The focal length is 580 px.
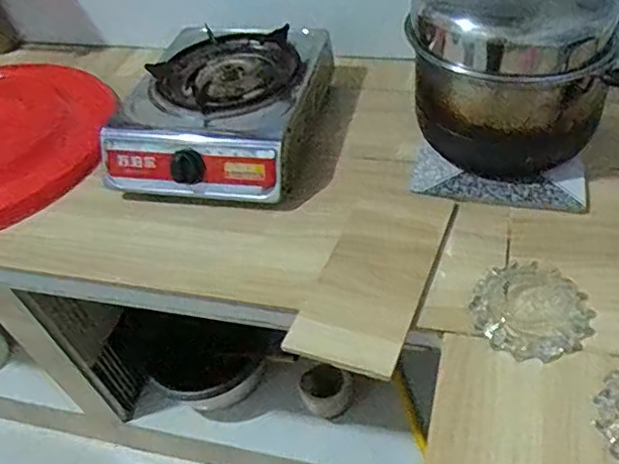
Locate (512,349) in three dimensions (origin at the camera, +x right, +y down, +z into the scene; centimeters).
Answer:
(22.4, 13.0, 62.2)

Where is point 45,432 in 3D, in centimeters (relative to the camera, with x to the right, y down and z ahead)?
(-60.7, 46.4, 138.8)

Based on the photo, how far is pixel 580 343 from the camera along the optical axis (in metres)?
0.616

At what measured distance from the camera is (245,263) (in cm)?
76.6

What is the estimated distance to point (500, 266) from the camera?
691 millimetres

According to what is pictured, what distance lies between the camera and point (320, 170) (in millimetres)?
866

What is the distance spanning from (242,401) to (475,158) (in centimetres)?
71.2

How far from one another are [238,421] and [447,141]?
0.746 metres

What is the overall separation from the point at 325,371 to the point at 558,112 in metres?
0.669

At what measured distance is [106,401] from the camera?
1.208 metres

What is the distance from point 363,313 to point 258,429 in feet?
2.085

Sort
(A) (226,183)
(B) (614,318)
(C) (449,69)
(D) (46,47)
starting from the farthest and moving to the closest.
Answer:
1. (D) (46,47)
2. (A) (226,183)
3. (C) (449,69)
4. (B) (614,318)

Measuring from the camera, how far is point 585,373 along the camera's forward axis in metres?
0.592

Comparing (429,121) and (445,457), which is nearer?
(445,457)

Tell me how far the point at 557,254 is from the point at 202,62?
0.655 meters

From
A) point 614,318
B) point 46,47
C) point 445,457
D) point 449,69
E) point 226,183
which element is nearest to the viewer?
point 445,457

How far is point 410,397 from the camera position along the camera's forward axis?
1116mm

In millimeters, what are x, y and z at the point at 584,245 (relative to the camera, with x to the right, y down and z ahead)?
(358, 18, 725)

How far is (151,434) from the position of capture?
4.125ft

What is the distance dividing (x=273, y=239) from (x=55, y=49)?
78.0cm

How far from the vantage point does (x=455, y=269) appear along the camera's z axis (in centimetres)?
71.0

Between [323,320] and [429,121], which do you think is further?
[429,121]

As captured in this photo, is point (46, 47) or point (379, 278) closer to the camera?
point (379, 278)
